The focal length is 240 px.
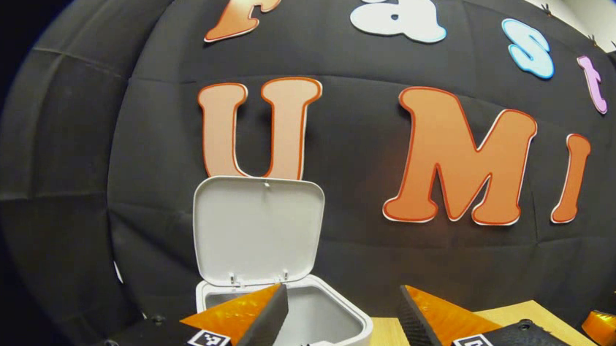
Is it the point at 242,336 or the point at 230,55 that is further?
the point at 230,55

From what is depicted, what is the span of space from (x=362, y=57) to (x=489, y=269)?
27.75 inches

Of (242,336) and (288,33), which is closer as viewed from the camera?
(242,336)

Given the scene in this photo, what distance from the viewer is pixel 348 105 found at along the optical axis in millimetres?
446

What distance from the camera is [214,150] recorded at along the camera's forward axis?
1.762ft

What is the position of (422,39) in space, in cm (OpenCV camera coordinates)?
(24.7, -35.2, 40.5)

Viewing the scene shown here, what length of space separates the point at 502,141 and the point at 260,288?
0.59 metres

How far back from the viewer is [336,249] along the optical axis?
51.1 cm

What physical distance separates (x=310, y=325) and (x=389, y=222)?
12.41 inches

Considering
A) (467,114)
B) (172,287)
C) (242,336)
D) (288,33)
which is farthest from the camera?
(172,287)

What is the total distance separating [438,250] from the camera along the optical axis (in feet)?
1.53

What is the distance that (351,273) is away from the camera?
1.712 feet

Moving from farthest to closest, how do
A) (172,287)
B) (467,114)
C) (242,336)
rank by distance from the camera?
1. (172,287)
2. (467,114)
3. (242,336)

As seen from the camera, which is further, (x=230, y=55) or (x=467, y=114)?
(x=230, y=55)

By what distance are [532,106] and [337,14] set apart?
1.830 feet

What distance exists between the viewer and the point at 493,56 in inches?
14.49

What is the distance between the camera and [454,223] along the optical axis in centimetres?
44.2

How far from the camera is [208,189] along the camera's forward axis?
29.3 cm

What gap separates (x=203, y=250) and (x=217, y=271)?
5.0 cm

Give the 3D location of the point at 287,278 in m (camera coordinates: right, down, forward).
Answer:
(-0.042, 0.212, 0.378)

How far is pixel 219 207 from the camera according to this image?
1.007 ft

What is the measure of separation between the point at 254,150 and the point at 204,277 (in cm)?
31.5

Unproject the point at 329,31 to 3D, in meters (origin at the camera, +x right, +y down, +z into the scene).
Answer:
(0.035, -0.373, 0.450)
